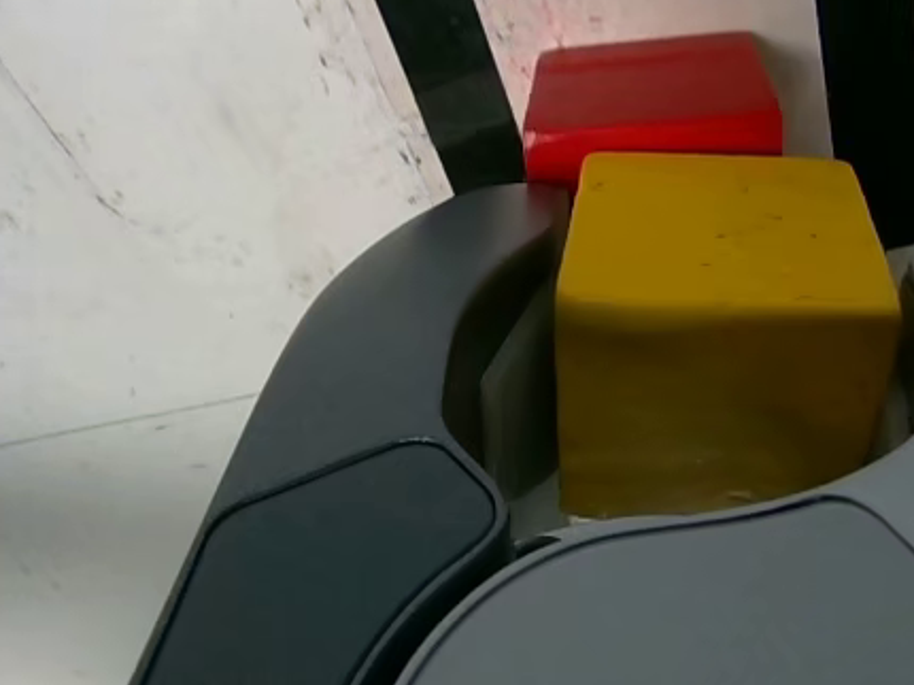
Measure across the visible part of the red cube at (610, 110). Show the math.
Actual size ≈ 4.1 cm
Edge pixels: (523, 125), (773, 84)
Size in pixels = sqrt((773 - 523)^2 + (125 - 84)^2) = 253 px
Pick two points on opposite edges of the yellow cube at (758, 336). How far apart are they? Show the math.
Actual size ≈ 3.9 cm
Edge pixels: (555, 336), (898, 336)
Size in pixels = 898 - 555 = 343 px
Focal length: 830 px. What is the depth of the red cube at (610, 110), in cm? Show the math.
Distance from the camera = focal length * actual size / size in pixels = 830 * 4.1 / 253 = 13.5 cm
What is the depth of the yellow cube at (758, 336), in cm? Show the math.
Distance from the camera = focal length * actual size / size in pixels = 830 * 3.9 / 343 = 9.4 cm
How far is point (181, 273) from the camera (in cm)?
19.6
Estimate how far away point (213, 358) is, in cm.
21.2
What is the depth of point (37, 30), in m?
0.163
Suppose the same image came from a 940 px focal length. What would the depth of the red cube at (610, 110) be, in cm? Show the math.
Distance from the camera = focal length * actual size / size in pixels = 940 * 4.1 / 253 = 15.2 cm
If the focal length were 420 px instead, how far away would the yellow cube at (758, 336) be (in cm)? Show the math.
Distance from the camera = focal length * actual size / size in pixels = 420 * 3.9 / 343 = 4.8 cm
